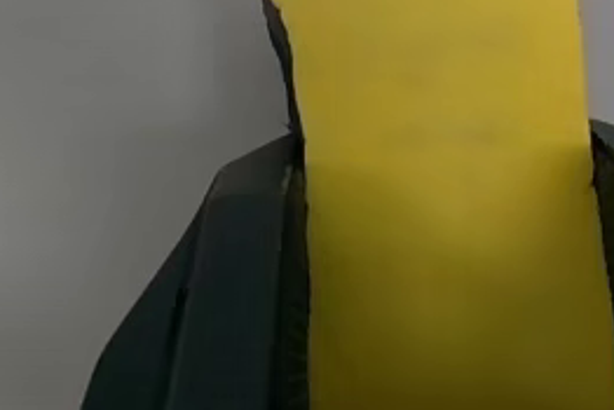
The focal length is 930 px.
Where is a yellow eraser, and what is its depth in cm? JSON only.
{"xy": [446, 106], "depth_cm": 8.9}
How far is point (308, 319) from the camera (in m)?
0.082
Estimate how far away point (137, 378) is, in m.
0.064
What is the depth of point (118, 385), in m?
0.064
